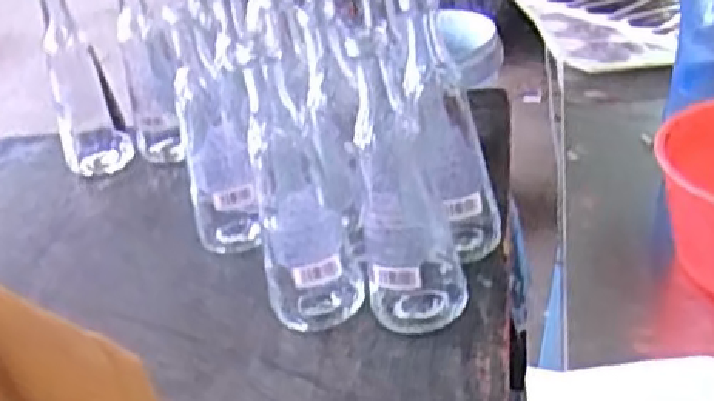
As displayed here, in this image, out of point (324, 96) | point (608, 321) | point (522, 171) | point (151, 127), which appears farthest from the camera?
point (522, 171)

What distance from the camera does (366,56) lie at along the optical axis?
58.2cm

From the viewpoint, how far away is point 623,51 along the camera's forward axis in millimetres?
898

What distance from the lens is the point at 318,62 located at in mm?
671

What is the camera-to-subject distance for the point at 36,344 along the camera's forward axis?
0.280 metres

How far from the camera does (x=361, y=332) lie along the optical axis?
2.189 feet

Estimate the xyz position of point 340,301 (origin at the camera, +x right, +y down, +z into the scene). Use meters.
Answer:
(-0.012, 0.074, 0.684)

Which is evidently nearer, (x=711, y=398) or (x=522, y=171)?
(x=711, y=398)

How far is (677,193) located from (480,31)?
1342mm

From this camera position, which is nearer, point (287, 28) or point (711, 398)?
point (711, 398)

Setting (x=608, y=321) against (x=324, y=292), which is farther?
(x=324, y=292)

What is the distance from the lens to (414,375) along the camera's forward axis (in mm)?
614

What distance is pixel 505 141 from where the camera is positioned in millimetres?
1021

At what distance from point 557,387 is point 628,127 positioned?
14.77 inches

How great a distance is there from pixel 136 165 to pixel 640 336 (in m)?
0.631

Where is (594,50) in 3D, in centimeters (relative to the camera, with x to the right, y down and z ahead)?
(24.4, -15.5, 92.7)

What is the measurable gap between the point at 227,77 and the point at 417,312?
0.800ft

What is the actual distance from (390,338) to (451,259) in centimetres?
7.8

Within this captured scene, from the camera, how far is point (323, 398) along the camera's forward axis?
0.611 m

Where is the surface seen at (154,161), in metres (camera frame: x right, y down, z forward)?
(-0.213, -0.042, 0.993)

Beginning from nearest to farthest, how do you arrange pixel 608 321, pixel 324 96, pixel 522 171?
pixel 608 321
pixel 324 96
pixel 522 171

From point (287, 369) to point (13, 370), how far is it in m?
0.391

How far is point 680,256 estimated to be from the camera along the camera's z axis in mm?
572
